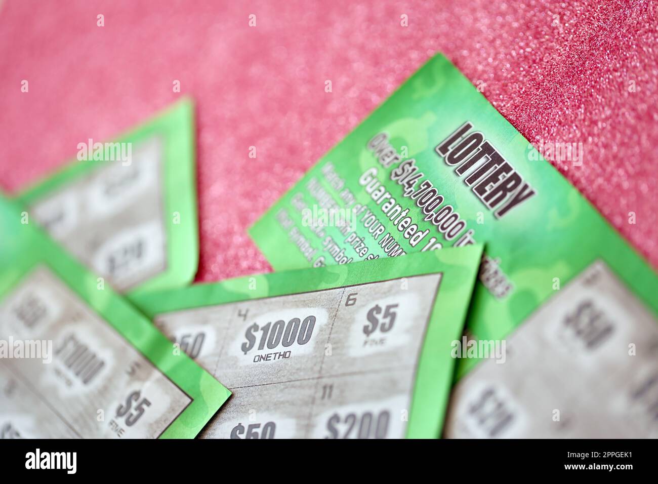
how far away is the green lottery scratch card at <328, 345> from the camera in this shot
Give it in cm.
19.4 cm
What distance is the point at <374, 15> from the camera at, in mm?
238 mm
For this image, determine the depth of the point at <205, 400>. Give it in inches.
8.0 in
